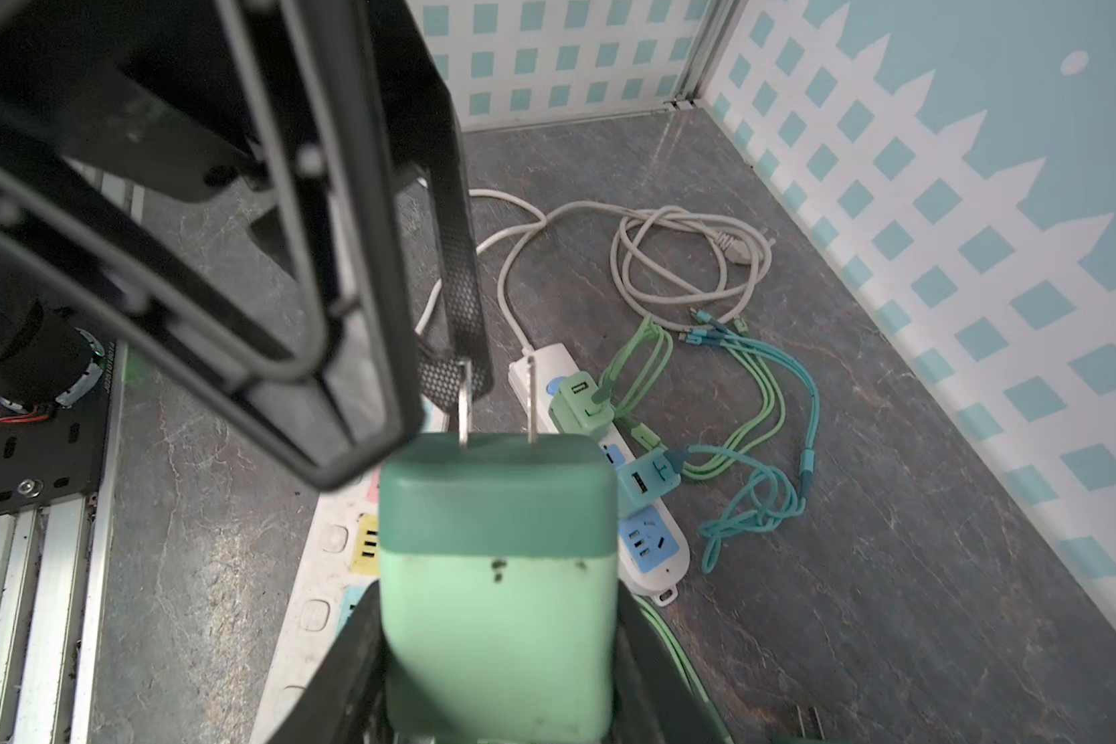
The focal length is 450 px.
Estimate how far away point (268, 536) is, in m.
0.32
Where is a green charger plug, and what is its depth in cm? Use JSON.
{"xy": [498, 512], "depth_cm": 7.3}
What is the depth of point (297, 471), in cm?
5.4
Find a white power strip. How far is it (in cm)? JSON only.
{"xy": [654, 584], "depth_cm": 30.4}
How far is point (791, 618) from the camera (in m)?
0.33
